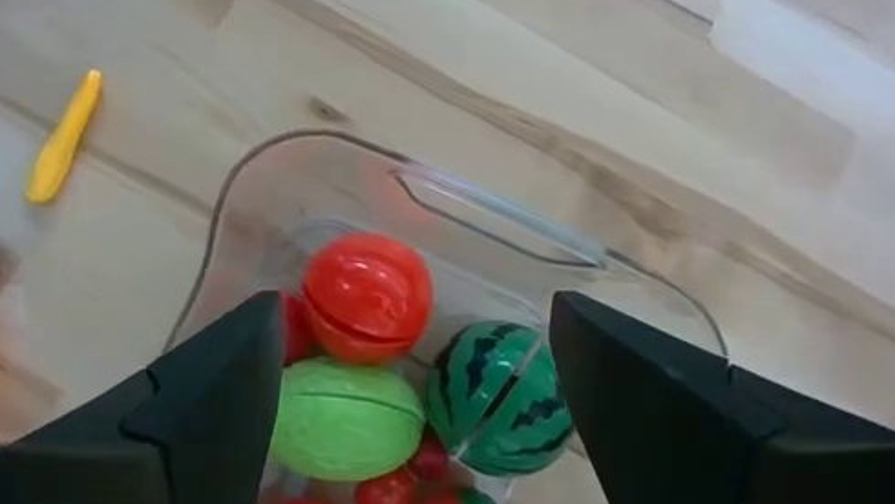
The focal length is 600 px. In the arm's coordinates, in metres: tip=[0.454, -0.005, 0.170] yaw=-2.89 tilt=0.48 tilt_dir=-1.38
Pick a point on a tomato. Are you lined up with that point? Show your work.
Tomato: pixel (366, 280)
Spot straight below the gripper: (395, 299)
Error right in the picture ≈ -0.012 m
Error up in the picture ≈ 0.007 m
Picture right, in the arm's axes = (cos(yaw), sin(yaw)) = (cos(-2.89), sin(-2.89)) = (-0.969, -0.249)
Picture up, in the arm's axes = (-sin(yaw), cos(yaw)) = (0.249, -0.969)
Move = error right * picture right + error up * picture up = -0.012 * (-0.969, -0.249) + 0.007 * (0.249, -0.969) = (0.013, -0.004) m
Goal = tip + move = (0.454, -0.005) + (0.013, -0.004) = (0.467, -0.009) m
Distance to move = sqrt(0.013^2 + (-0.004)^2) = 0.014 m
Lined up (within 0.02 m)? 0.014 < 0.02, so yes
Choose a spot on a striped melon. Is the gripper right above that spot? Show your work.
Striped melon: pixel (499, 417)
Spot straight below the gripper: (395, 299)
Error right in the picture ≈ 0.038 m
Error up in the picture ≈ -0.044 m
Picture right, in the arm's axes = (cos(yaw), sin(yaw)) = (cos(-2.89), sin(-2.89)) = (-0.969, -0.249)
Picture up, in the arm's axes = (-sin(yaw), cos(yaw)) = (0.249, -0.969)
Move = error right * picture right + error up * picture up = 0.038 * (-0.969, -0.249) + (-0.044) * (0.249, -0.969) = (-0.048, 0.033) m
Goal = tip + move = (0.454, -0.005) + (-0.048, 0.033) = (0.406, 0.028) m
Distance to move = sqrt((-0.048)^2 + 0.033^2) = 0.058 m
Lined up (within 0.02 m)? 0.058 >= 0.02, so no
